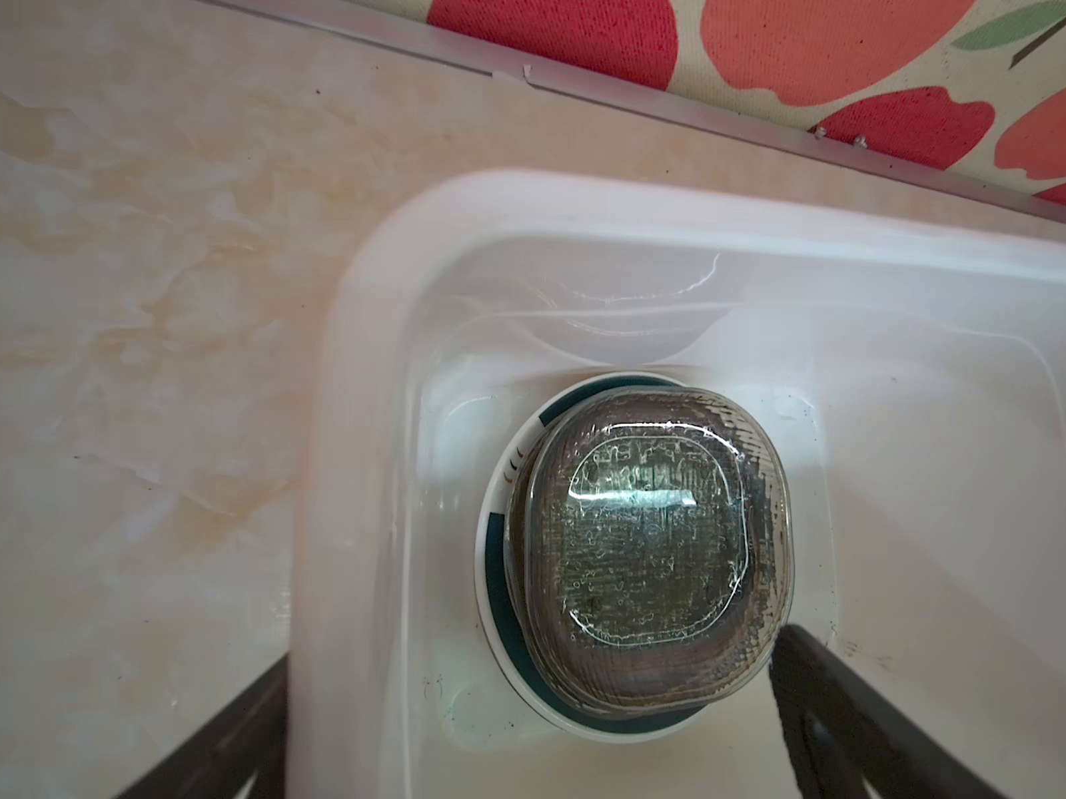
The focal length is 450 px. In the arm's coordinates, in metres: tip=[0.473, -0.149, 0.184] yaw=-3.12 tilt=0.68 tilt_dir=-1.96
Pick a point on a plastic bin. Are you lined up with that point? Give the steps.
Plastic bin: pixel (1049, 511)
Spot straight below the gripper: (462, 534)
Error right in the picture: about 0.271 m
Error up in the picture: about 0.012 m
Picture right, in the arm's axes = (cos(yaw), sin(yaw)) = (cos(-3.12), sin(-3.12)) = (-1.000, -0.022)
Picture up, in the arm's axes = (-sin(yaw), cos(yaw)) = (0.022, -1.000)
Move = error right * picture right + error up * picture up = 0.271 * (-1.000, -0.022) + 0.012 * (0.022, -1.000) = (-0.271, -0.018) m
Target = tip + move = (0.473, -0.149) + (-0.271, -0.018) = (0.202, -0.167) m
Length of the move = sqrt((-0.271)^2 + (-0.018)^2) = 0.272 m
Lined up (within 0.02 m)? 0.272 >= 0.02, so no
